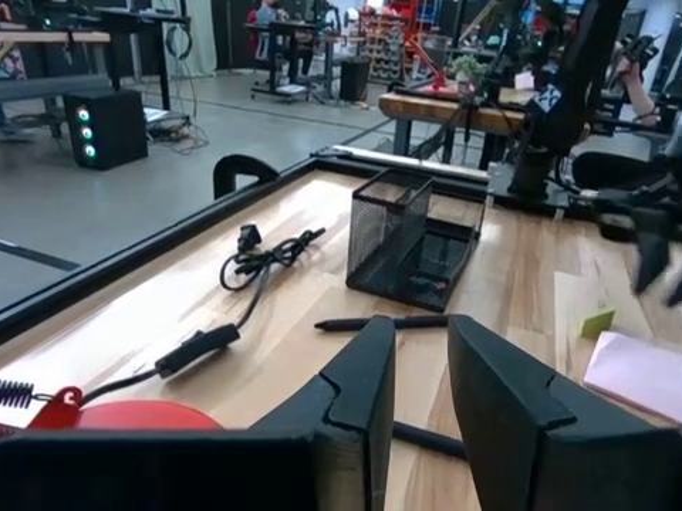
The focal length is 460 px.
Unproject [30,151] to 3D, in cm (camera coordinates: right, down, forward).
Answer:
(-217.0, -73.4, 344.3)

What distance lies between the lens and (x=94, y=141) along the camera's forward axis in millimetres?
3071

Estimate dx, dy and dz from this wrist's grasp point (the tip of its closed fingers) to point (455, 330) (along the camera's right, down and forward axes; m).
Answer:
(0.003, -0.005, -0.013)

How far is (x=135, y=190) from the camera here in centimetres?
285.6

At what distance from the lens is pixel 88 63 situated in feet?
11.413

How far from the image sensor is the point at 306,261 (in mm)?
509

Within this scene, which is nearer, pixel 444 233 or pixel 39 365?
pixel 39 365

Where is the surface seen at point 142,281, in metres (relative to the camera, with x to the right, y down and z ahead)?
(-0.187, 0.025, 0.456)

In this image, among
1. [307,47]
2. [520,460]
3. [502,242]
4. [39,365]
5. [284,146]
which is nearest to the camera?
[520,460]

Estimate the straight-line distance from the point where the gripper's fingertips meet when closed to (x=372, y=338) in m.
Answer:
0.023

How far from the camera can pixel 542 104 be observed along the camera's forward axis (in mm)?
634

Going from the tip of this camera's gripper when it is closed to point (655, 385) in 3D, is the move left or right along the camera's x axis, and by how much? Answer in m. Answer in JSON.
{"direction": "right", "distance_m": 0.225}

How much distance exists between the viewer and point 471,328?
94mm

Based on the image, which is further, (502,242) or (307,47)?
(307,47)

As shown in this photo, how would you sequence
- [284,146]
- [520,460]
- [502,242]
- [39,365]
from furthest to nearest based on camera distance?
[284,146] > [502,242] > [39,365] > [520,460]

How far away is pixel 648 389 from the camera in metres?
0.330

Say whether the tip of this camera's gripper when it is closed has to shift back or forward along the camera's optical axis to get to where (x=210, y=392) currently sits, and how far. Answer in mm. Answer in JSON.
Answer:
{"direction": "forward", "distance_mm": 219}

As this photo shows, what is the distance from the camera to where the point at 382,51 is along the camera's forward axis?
4350mm

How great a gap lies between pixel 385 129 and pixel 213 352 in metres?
3.706

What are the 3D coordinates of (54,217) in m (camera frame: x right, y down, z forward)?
(-1.447, -0.191, 2.477)

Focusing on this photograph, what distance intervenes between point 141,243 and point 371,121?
405.7 cm

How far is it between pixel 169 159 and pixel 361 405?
11.965 feet

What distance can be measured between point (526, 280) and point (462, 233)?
0.121 meters

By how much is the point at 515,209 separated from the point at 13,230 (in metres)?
2.449

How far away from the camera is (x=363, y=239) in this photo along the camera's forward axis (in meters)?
0.468

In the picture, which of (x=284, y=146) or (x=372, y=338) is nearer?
(x=372, y=338)

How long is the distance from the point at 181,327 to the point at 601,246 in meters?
0.514
